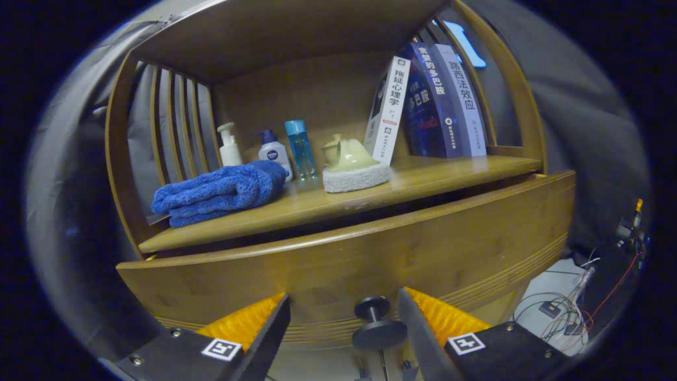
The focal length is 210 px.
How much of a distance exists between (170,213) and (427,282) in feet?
1.030

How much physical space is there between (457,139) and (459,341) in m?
0.345

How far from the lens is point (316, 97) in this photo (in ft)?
1.639

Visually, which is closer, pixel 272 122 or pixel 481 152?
pixel 481 152

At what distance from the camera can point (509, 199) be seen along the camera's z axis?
0.136 meters

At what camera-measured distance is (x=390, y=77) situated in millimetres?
329

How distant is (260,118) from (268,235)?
437mm

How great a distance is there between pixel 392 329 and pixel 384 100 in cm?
37.7

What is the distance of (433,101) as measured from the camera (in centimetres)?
31.1

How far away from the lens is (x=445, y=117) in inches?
12.18

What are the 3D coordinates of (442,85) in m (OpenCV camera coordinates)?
(0.173, -0.213, 0.296)

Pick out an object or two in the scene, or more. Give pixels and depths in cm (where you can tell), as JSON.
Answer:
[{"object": "round dark knob", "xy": [377, 325]}, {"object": "folded blue towel", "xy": [216, 195], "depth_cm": 23.0}, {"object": "countertop", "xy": [324, 207], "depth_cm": 17.9}]

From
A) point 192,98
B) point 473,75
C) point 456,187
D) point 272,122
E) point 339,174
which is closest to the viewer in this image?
point 456,187

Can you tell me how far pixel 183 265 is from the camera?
132 mm

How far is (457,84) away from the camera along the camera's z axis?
0.274 metres

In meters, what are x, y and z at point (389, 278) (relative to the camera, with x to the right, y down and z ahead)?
(0.037, 0.071, 0.138)

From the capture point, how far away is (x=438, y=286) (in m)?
0.141

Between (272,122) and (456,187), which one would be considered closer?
(456,187)
